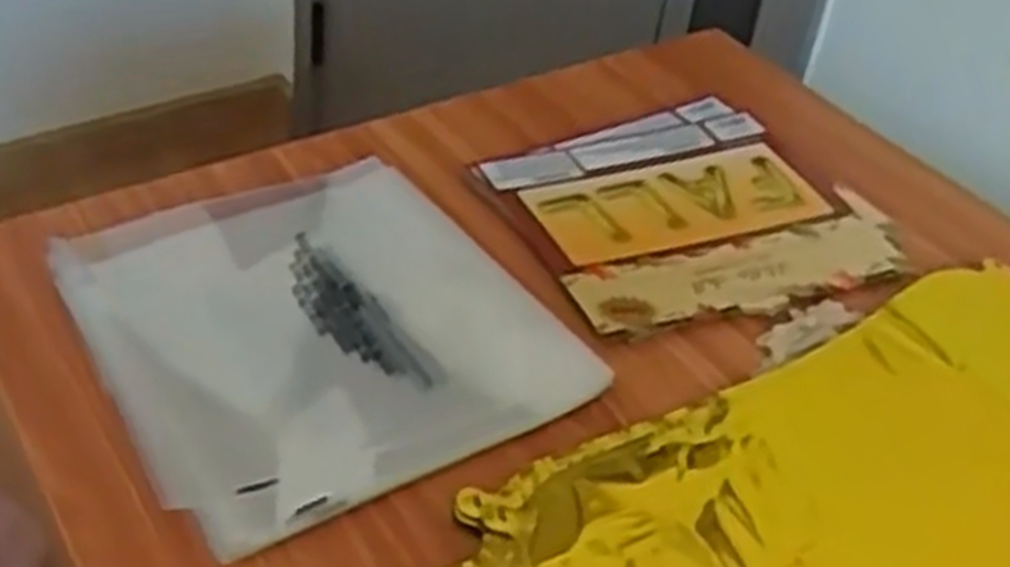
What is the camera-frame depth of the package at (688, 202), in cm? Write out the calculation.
Opposite edges: (475, 167), (903, 270)
Actual span across the view: about 25.3 cm
Apparent span = sqrt((903 - 475)^2 + (270 - 167)^2) = 440 px
Focal length: about 1220 px
Depth = focal length * actual span / apparent span = 1220 * 25.3 / 440 = 70.2 cm
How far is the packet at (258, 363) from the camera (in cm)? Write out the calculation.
Opposite edges: (157, 496), (559, 320)
Actual span across the view: about 22.0 cm
Apparent span = sqrt((559 - 157)^2 + (496 - 320)^2) = 439 px
Depth = focal length * actual span / apparent span = 1220 * 22.0 / 439 = 61.1 cm
